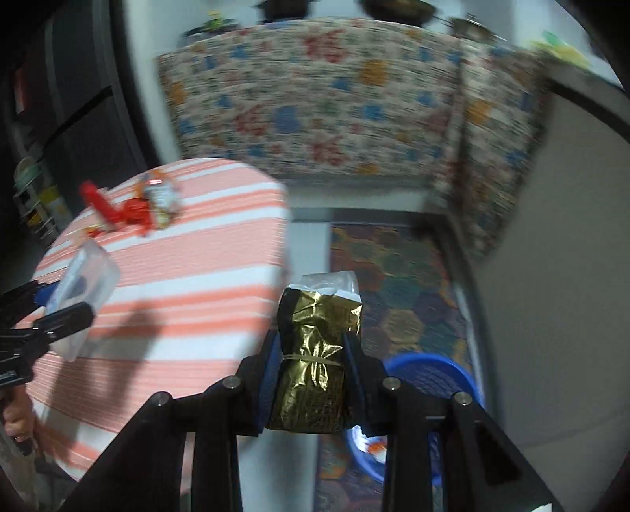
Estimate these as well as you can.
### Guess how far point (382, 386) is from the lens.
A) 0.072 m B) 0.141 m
A

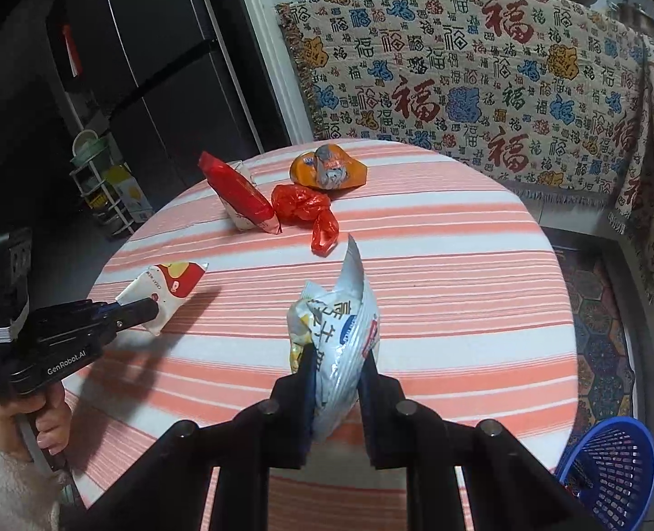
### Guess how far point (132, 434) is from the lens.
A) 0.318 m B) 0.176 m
B

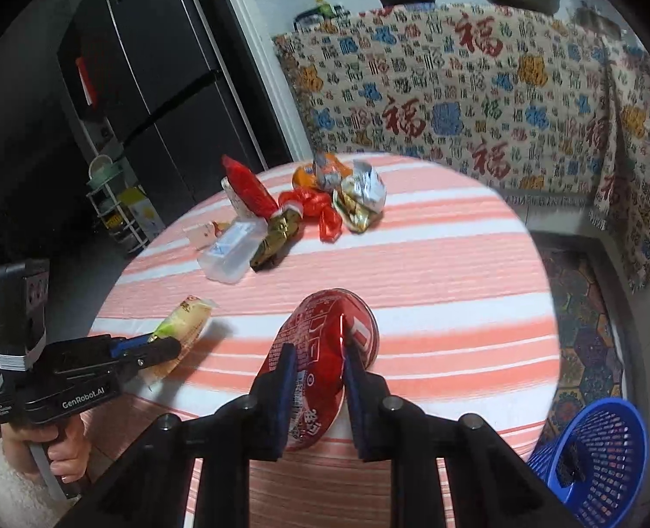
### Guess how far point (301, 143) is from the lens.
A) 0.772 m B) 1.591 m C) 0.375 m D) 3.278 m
A

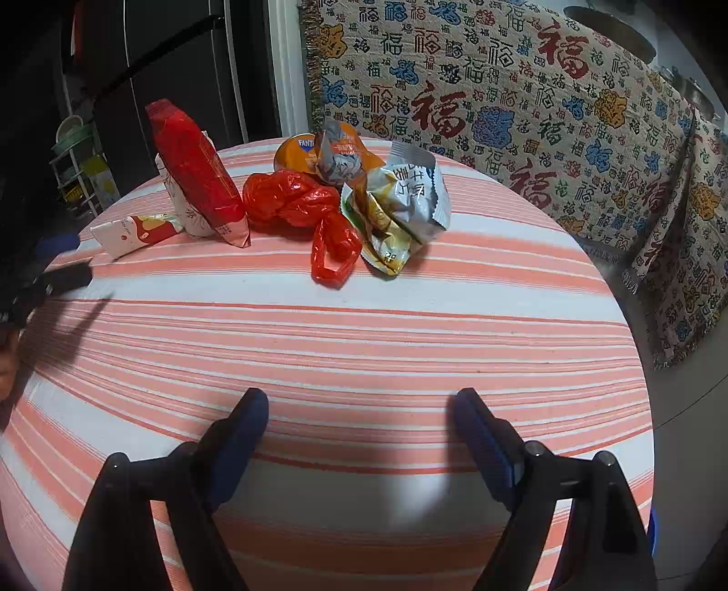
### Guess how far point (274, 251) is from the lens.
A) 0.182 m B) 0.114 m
A

